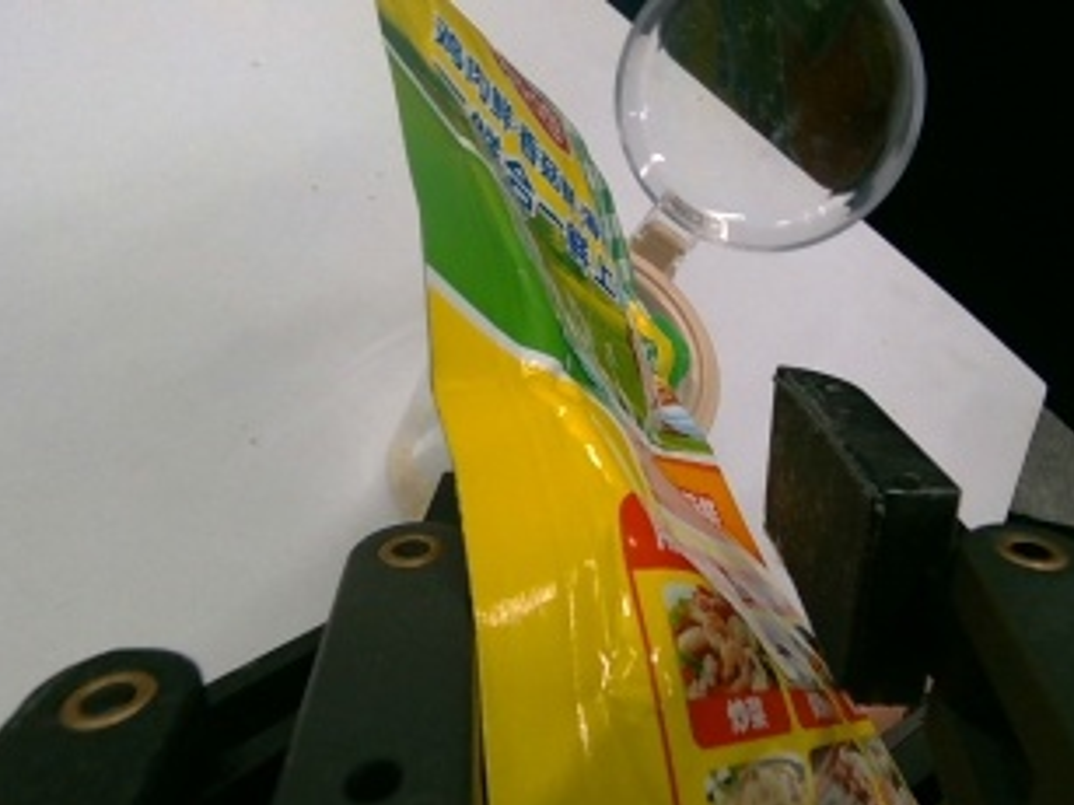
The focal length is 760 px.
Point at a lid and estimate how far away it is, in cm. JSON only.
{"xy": [771, 110], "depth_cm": 20.9}
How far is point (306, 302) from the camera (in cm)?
28.4
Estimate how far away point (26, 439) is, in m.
0.23
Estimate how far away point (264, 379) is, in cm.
26.3
